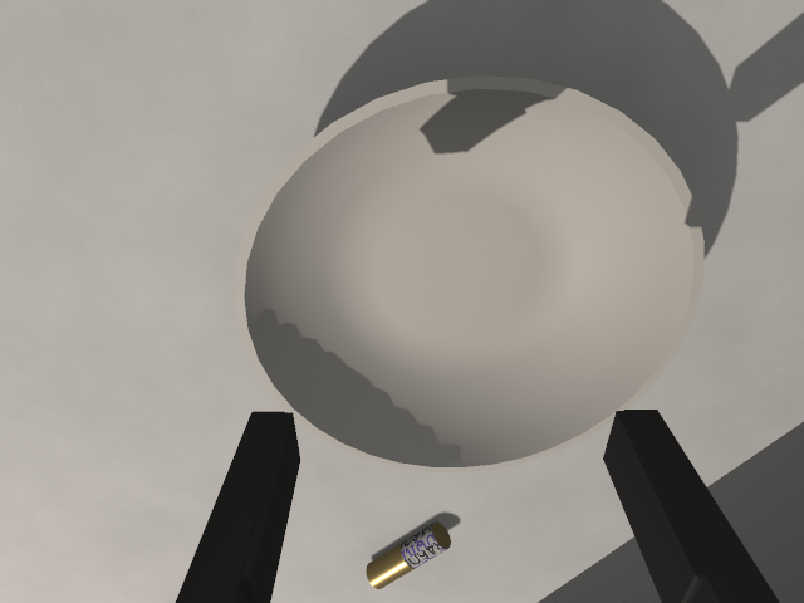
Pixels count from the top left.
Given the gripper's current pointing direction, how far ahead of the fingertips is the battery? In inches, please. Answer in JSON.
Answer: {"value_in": 3.0}
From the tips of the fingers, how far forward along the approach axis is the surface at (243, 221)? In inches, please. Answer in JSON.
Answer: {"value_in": 3.3}
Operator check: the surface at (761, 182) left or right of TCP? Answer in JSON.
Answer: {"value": "right"}
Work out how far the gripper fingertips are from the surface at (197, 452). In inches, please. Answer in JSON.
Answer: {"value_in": 6.7}
